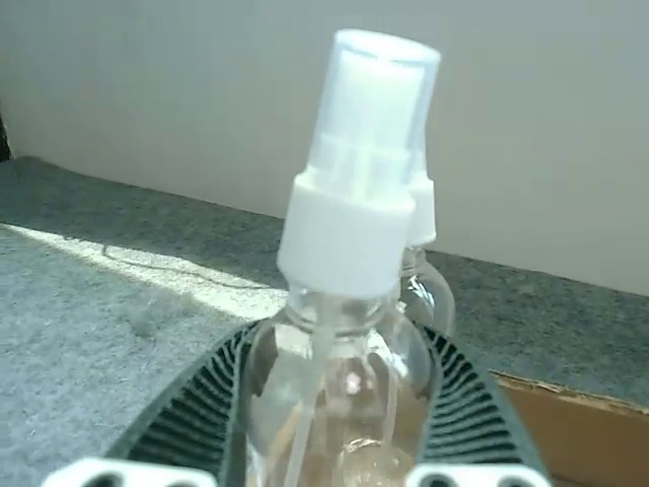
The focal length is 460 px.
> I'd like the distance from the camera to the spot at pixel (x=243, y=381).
4.0 inches.
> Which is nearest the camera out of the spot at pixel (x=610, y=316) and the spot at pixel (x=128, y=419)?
The spot at pixel (x=128, y=419).
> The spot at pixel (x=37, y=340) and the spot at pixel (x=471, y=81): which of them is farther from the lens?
The spot at pixel (x=471, y=81).
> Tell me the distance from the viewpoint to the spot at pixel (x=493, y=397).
3.6 inches.
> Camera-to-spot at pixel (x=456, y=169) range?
12.9 inches.
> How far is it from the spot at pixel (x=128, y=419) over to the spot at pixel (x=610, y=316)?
10.8 inches.
